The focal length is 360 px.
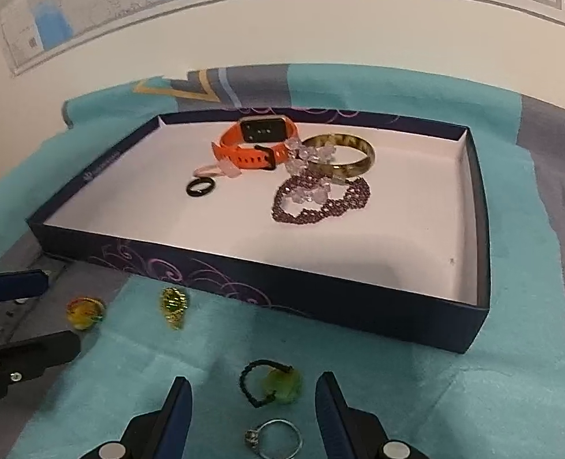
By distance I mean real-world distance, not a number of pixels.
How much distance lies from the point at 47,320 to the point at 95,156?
0.849 feet

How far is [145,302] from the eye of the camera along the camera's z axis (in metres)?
0.184

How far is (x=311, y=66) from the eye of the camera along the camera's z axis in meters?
0.372

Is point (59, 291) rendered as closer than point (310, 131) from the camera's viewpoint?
Yes

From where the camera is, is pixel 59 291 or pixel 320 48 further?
pixel 320 48

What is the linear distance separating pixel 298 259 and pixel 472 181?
0.127 metres

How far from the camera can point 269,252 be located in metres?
0.201

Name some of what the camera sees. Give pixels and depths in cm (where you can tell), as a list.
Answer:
- dark blue tray [250, 287]: 16.3 cm
- silver ring [279, 440]
- black cord [242, 381]
- bangle [341, 152]
- amber ring [85, 312]

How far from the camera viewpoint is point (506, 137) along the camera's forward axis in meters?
0.308

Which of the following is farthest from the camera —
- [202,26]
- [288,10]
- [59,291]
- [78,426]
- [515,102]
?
[202,26]

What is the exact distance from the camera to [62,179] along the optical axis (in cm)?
34.6

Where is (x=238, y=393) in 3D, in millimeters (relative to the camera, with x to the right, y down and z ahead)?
(-18, 68, 136)

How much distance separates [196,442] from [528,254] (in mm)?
208

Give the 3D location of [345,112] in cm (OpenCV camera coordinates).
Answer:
(5.3, -9.8, 28.2)

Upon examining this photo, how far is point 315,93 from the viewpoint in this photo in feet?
1.246

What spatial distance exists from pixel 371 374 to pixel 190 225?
151 millimetres

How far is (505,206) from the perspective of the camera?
21.4 centimetres

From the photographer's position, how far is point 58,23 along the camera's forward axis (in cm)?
45.2
